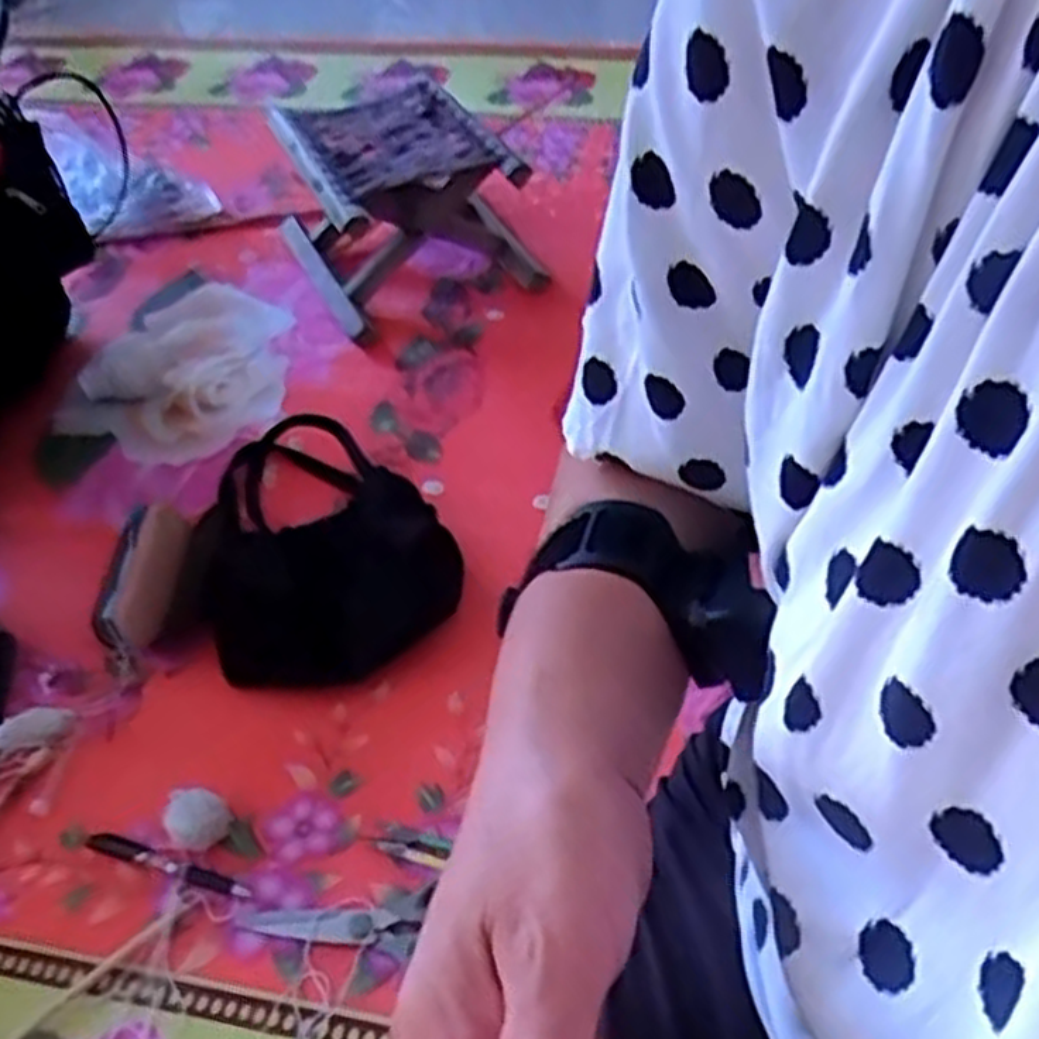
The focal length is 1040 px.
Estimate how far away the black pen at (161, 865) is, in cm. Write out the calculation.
Edges: (88, 835), (251, 896)
Real span across the line of sight ≈ 12.8 cm
Span in the image = sqrt((251 - 88)^2 + (896 - 835)^2) = 174 px
Depth = focal length * real span / span in the image = 1040 * 12.8 / 174 = 76.5 cm
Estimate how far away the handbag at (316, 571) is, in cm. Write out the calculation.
Edges: (321, 414), (321, 687)
Real span across the line of sight ≈ 25.0 cm
Span in the image = 687 - 414 = 273 px
Depth = focal length * real span / span in the image = 1040 * 25.0 / 273 = 95.2 cm
